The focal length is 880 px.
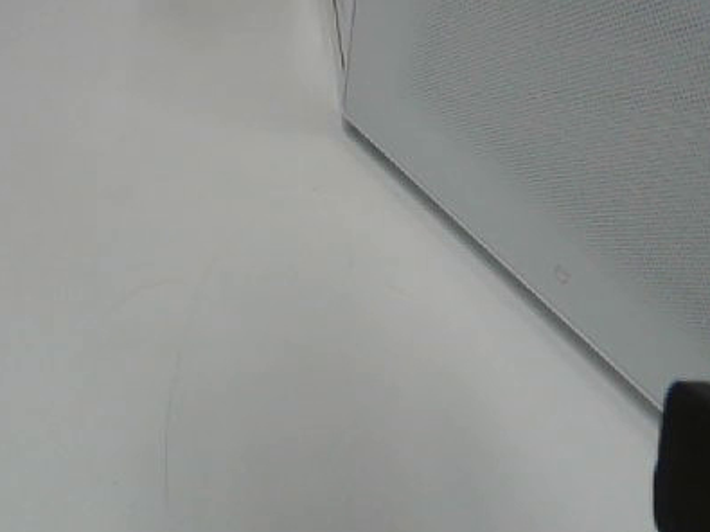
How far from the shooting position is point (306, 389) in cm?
41.4

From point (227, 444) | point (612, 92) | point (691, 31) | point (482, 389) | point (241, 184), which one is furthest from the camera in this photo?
point (241, 184)

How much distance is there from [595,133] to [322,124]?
20.2 centimetres

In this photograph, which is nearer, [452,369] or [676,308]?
[676,308]

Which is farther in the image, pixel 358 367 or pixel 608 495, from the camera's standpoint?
pixel 358 367

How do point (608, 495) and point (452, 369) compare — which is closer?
point (608, 495)

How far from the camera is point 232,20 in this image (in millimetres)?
600

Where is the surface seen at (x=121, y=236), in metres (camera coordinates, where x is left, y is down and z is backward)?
(0.124, -0.016, -0.465)

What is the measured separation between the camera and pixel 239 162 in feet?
1.673

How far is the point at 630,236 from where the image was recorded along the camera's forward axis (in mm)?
387

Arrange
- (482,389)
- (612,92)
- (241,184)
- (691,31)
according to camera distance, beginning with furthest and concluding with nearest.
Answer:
1. (241,184)
2. (482,389)
3. (612,92)
4. (691,31)

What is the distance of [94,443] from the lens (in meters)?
0.386

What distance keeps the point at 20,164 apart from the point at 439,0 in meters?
0.252

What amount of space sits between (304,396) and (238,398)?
3.1 cm

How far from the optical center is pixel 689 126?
0.339 metres

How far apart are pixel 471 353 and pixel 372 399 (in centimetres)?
5.6

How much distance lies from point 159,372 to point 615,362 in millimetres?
215

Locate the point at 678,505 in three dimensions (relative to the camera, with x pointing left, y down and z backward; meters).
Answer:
(-0.041, 0.031, -0.120)

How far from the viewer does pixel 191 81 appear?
0.554m

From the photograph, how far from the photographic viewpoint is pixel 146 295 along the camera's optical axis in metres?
0.441

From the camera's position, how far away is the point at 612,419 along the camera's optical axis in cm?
41.9

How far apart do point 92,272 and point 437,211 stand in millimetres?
190

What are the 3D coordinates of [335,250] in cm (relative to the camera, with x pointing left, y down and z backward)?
(1.1, -0.8, -47.1)
